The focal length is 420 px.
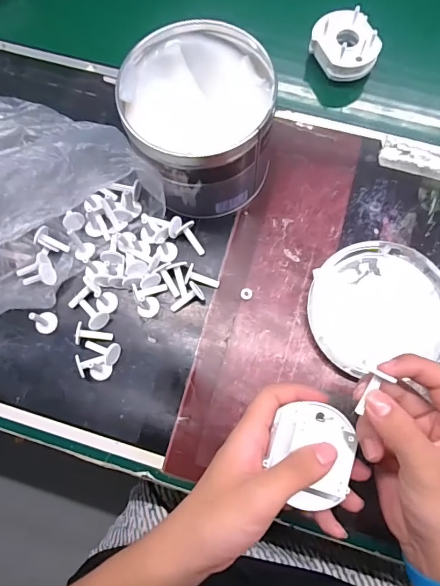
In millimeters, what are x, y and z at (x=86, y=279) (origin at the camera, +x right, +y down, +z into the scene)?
(-125, -12, 393)

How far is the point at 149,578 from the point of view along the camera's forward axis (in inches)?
10.23

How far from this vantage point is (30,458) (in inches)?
69.28

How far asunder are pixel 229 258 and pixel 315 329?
10.5 centimetres

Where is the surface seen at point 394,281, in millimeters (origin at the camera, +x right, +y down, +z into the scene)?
(163, -10, 394)

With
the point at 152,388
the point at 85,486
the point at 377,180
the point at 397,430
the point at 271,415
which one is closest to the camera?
the point at 397,430

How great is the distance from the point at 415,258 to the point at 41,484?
193.8 centimetres

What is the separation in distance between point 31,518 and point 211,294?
1.941 metres

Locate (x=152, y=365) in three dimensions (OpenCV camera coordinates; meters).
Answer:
(-0.062, 0.067, 0.382)

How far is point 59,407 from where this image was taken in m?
0.379

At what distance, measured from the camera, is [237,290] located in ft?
1.300

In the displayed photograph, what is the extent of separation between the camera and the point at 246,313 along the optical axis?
391 mm

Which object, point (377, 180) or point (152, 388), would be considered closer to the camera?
point (152, 388)

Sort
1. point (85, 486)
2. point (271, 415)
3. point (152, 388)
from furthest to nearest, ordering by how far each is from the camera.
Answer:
point (85, 486), point (152, 388), point (271, 415)

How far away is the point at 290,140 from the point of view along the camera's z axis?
1.444 ft

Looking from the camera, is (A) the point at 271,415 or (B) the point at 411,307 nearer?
(A) the point at 271,415

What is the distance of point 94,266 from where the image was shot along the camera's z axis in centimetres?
40.5

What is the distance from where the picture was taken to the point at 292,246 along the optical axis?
40.8cm

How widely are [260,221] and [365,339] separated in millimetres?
150

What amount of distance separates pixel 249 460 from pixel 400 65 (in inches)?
37.03

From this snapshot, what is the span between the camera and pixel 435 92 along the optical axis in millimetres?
931

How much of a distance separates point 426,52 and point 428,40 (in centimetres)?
2.1

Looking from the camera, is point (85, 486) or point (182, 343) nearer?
point (182, 343)
